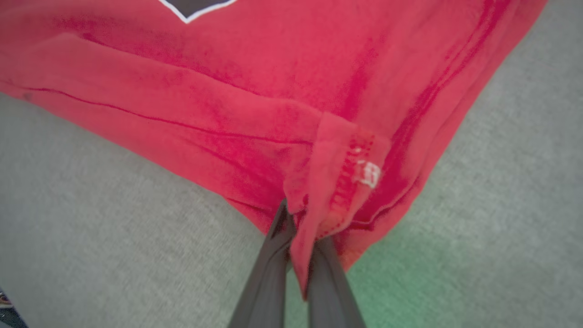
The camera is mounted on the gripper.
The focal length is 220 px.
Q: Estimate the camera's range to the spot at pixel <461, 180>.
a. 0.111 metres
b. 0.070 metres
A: a
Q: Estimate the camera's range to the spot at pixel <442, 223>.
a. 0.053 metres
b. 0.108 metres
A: b
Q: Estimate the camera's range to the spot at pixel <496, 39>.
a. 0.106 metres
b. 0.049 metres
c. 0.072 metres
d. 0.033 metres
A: a
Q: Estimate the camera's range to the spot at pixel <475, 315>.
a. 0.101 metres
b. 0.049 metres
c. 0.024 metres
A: a
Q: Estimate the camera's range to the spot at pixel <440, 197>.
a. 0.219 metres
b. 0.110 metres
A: b
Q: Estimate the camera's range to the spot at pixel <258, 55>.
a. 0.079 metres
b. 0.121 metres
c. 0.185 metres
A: b
